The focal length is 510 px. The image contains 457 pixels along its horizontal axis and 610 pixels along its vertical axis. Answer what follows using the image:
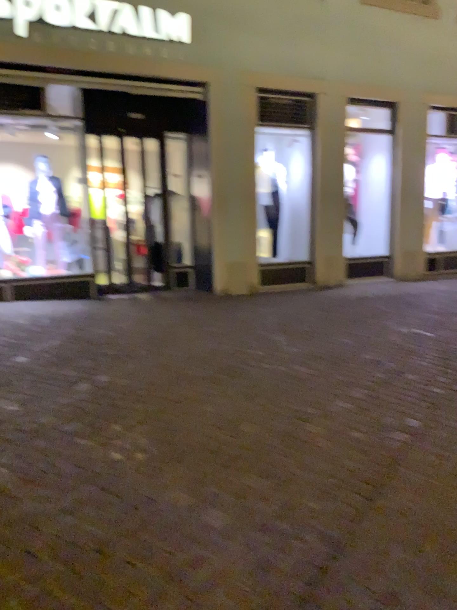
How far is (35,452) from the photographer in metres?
2.44

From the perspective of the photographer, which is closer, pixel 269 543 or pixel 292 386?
pixel 269 543

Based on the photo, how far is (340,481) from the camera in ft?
7.71

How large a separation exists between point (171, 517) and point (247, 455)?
600 mm

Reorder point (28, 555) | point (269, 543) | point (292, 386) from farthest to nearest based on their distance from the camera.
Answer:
point (292, 386) → point (269, 543) → point (28, 555)

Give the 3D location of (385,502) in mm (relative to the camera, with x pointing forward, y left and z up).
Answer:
(2217, -687, -888)

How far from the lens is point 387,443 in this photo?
8.93 ft

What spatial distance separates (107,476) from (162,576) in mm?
658

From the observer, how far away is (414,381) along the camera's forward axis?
11.8ft

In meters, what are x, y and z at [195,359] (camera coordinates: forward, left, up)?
(3.90, 0.25, -0.47)

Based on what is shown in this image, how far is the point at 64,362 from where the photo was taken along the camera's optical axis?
3652 millimetres

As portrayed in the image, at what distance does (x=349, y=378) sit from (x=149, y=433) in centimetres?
158

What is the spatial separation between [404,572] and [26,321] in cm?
376

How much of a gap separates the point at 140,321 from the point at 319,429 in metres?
2.48

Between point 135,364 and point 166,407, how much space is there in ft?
2.50

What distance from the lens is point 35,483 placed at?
220cm

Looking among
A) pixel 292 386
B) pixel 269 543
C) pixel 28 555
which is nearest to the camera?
pixel 28 555

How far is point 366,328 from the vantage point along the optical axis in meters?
4.87

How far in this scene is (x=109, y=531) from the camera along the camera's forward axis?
1928 mm

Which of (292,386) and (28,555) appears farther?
(292,386)

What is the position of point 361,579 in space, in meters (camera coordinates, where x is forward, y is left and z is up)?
(1.78, -0.47, -0.98)

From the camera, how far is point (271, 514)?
2.09m
